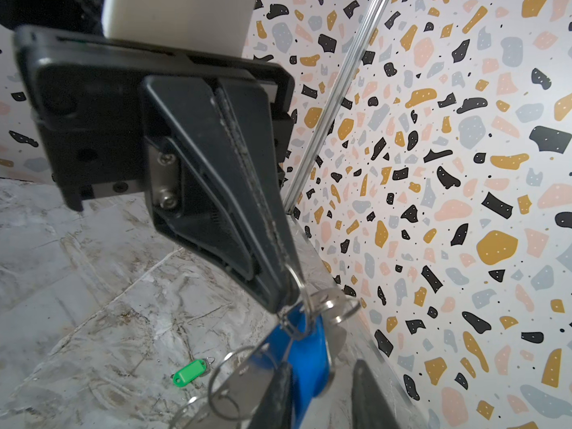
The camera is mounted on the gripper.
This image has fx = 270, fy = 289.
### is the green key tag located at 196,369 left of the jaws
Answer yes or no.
Yes.

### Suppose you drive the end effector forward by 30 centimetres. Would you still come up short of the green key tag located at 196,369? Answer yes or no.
No.

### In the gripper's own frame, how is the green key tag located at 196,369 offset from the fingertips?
Left by 18.5 centimetres; down by 28.2 centimetres; forward by 20.8 centimetres.

